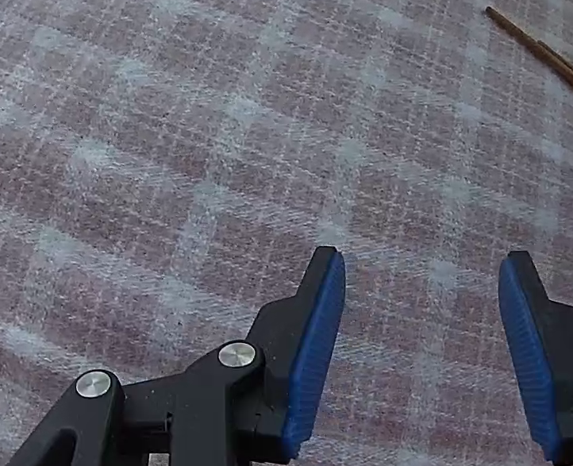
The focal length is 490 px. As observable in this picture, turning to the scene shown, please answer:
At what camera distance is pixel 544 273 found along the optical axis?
19.8 cm

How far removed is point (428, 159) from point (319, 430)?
122 millimetres

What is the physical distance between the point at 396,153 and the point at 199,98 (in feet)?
0.283

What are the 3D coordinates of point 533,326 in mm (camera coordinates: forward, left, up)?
(85, -46, -20)

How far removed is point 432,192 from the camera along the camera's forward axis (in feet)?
0.657

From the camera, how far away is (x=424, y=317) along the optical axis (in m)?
0.185

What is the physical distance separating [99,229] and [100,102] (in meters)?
0.052

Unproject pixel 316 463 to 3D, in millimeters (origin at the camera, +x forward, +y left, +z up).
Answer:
(165, -6, -84)

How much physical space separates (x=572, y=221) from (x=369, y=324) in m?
0.115

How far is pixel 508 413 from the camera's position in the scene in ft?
0.586

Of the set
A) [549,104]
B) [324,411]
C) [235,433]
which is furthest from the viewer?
[549,104]

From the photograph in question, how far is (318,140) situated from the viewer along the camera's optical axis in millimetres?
199

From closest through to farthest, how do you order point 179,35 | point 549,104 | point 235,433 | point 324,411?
point 235,433 → point 324,411 → point 179,35 → point 549,104

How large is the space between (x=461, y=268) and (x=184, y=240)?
111mm

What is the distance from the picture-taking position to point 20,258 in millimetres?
167

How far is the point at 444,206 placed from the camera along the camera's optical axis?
7.82 inches

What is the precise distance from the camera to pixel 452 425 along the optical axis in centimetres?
17.5

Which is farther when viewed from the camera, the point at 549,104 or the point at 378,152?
the point at 549,104

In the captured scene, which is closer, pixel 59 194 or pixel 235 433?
pixel 235 433

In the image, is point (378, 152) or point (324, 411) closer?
point (324, 411)

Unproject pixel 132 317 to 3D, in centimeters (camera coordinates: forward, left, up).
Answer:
(16.9, 5.6, -3.1)

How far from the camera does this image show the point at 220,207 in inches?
7.30

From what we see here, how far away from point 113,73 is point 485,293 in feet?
0.592
